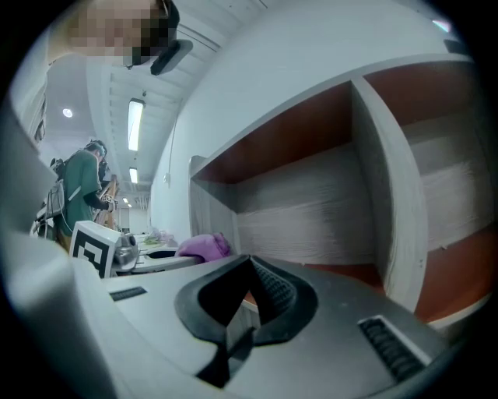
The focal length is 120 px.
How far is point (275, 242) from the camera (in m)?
0.247
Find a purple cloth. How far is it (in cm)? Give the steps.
Pixel: (212, 247)
Edge pixels: (200, 234), (203, 258)
Size in pixels = √((203 − 200)² + (258 − 234)²) = 24 px
Actual size ≈ 3.9 cm
Depth = focal length × actual size / size in pixels = 120 × 3.9 / 24 = 19.5 cm
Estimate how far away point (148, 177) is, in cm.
336.2
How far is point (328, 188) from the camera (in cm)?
18.3
